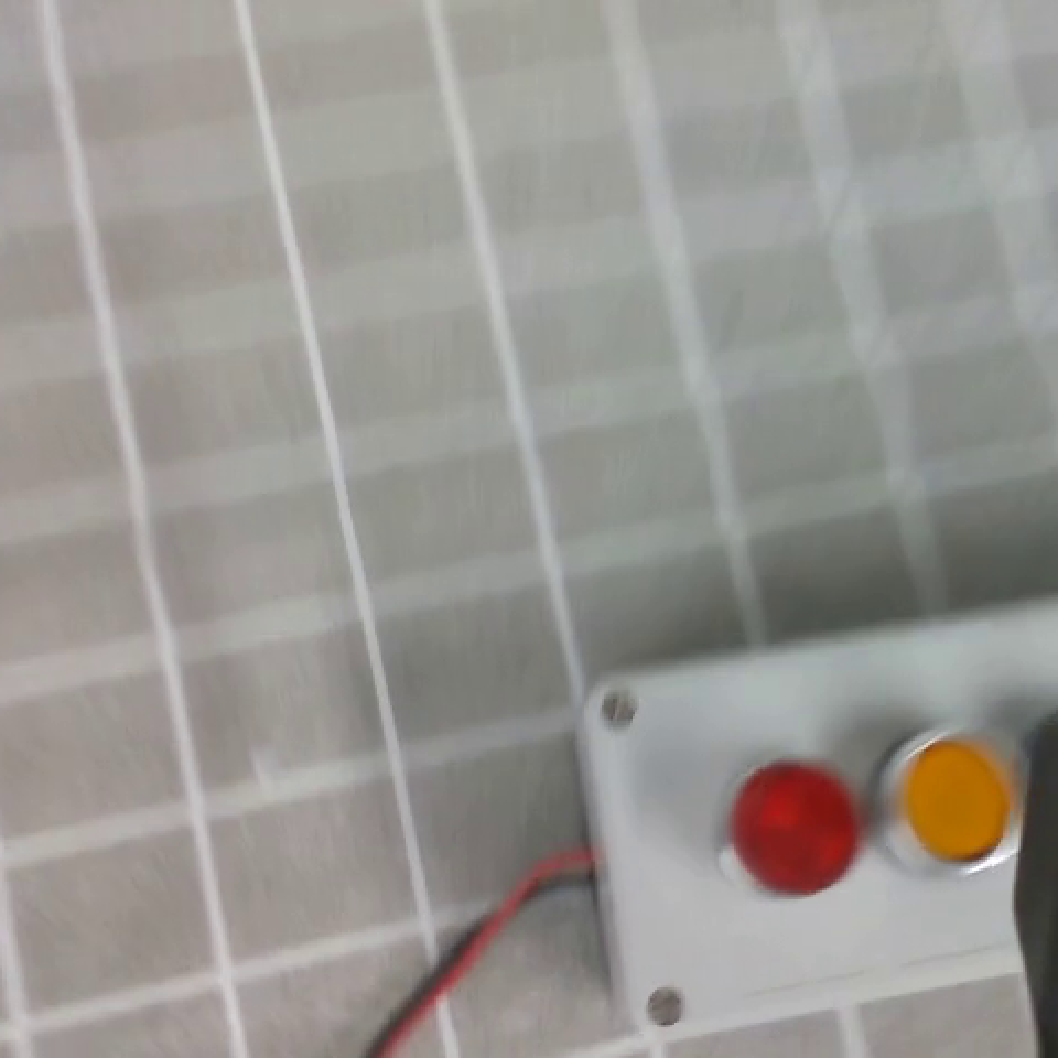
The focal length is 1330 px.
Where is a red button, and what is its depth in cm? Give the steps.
Position in the image: (794, 810)
Edge pixels: (794, 763), (794, 893)
Apparent size = 893 − 763 = 130 px
Actual size ≈ 2.6 cm
Distance from the camera = focal length × actual size ÷ apparent size = 1330 × 2.6 ÷ 130 = 26.6 cm
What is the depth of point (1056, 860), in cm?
10.6
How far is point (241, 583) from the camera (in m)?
0.360
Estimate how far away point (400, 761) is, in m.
0.354
